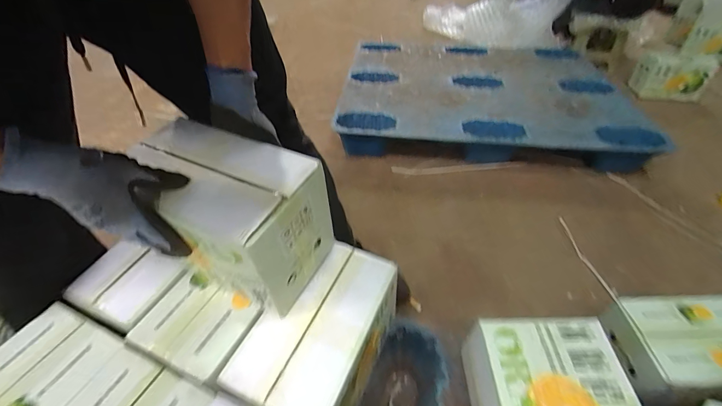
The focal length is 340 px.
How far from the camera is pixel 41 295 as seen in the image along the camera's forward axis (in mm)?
504

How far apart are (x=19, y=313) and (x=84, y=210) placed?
0.968 feet

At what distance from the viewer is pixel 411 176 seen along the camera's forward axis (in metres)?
1.25

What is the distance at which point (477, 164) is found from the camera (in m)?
1.30

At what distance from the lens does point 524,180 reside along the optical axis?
1226 mm

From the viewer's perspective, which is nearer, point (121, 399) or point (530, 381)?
point (121, 399)

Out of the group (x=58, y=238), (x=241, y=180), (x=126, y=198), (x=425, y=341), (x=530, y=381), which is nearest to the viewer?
(x=126, y=198)

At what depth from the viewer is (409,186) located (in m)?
1.22

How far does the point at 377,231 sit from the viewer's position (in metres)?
1.03

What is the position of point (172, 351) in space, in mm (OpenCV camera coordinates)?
(-256, 201, 456)

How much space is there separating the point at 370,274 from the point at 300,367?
0.17 m

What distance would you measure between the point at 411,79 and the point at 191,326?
1.40m

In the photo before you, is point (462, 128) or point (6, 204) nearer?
point (6, 204)

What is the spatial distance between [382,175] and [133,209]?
961 millimetres

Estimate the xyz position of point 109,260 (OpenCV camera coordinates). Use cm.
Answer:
(-43.2, 9.8, 57.9)

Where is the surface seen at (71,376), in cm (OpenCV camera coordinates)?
(-37.1, 22.2, 43.1)

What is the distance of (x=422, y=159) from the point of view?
1.31 meters

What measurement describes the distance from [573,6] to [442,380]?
2.34 metres

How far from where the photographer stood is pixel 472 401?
0.56 m

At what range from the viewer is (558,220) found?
1069mm

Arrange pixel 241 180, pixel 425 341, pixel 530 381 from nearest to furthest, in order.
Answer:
pixel 241 180 < pixel 530 381 < pixel 425 341

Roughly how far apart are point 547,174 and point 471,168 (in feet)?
0.86

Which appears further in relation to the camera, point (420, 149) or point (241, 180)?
point (420, 149)
